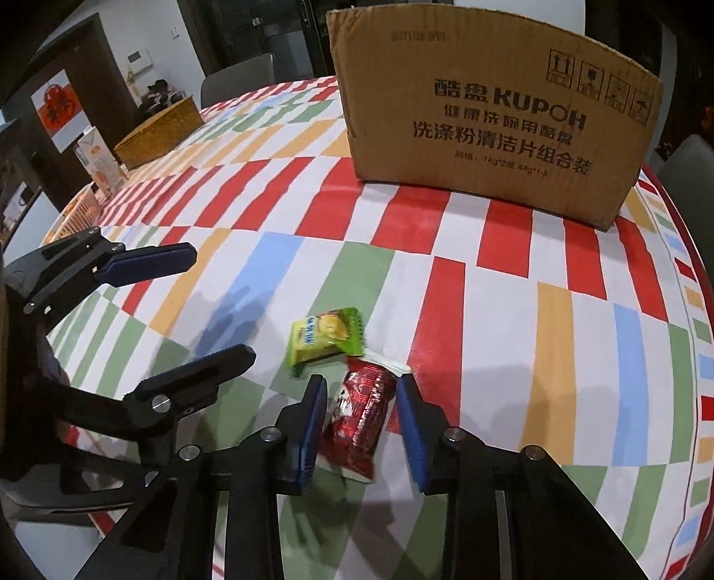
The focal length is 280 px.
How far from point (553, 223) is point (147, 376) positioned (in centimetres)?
33.9

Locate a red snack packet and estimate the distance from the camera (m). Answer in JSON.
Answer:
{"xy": [364, 409], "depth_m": 0.113}

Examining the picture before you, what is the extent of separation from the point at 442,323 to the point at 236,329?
129 millimetres

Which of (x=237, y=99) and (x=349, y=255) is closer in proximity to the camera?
(x=349, y=255)

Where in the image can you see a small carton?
(99,163)

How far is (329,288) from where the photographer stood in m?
0.174

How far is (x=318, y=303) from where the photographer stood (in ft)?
0.557

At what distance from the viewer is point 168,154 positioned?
0.459 meters

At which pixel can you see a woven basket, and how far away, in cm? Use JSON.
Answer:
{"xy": [160, 131], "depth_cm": 42.5}

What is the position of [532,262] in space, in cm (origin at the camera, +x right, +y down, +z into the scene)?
(11.9, -2.0, 16.1)

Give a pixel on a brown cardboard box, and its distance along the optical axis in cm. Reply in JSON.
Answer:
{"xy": [488, 133], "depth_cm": 15.1}

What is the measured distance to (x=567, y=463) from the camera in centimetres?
9.1

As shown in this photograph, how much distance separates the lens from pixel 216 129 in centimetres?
45.3

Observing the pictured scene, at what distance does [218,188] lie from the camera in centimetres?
28.4

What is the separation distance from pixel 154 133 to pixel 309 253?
0.576 metres

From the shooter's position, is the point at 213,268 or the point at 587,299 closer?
the point at 587,299

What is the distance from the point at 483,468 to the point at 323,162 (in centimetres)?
28.4

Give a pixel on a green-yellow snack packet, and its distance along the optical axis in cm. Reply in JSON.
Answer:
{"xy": [326, 335], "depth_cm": 14.0}

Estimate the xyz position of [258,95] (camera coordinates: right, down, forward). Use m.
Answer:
(-0.260, -0.520, 0.567)

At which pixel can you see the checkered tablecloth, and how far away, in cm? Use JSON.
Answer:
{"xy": [277, 263], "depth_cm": 19.4}

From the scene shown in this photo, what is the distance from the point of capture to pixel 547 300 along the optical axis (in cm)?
14.4

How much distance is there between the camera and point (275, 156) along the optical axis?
0.976ft
